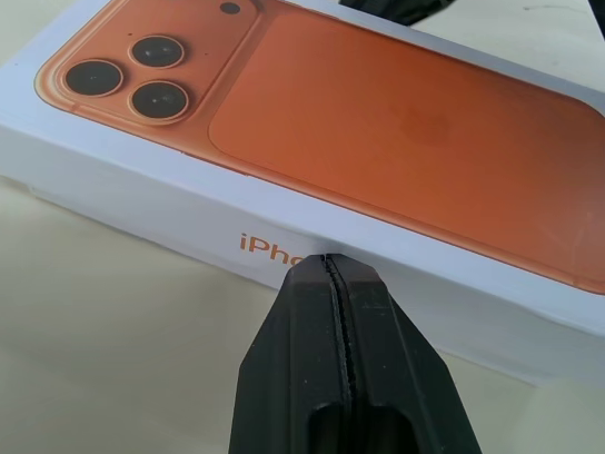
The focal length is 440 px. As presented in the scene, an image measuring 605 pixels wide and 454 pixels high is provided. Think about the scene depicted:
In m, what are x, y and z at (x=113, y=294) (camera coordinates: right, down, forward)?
(-0.053, 0.019, 0.121)

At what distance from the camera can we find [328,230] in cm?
9.4

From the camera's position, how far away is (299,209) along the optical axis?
96 millimetres

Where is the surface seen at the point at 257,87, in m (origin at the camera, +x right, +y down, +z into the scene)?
(-0.012, -0.037, 0.116)

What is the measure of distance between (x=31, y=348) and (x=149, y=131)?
63 mm

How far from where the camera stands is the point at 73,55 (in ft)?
0.37

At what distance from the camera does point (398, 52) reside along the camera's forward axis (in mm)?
136

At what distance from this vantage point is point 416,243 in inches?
3.79

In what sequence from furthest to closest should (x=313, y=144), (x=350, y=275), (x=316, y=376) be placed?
(x=313, y=144) > (x=350, y=275) > (x=316, y=376)

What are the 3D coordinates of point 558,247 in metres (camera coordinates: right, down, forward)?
(0.059, 0.005, 0.103)

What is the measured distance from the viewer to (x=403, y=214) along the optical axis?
0.10m

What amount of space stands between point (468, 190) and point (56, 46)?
0.373ft

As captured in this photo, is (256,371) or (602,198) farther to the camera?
(602,198)

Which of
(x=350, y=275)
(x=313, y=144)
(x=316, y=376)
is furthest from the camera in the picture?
(x=313, y=144)

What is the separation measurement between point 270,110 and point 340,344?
2.68 inches

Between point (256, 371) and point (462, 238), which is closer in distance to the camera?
point (256, 371)

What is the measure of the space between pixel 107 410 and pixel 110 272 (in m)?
0.04

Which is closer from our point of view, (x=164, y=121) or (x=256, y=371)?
(x=256, y=371)

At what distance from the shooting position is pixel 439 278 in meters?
0.09

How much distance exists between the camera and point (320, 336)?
0.212 ft

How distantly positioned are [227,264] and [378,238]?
44 millimetres

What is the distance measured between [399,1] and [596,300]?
0.11m

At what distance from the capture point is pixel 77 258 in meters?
0.12
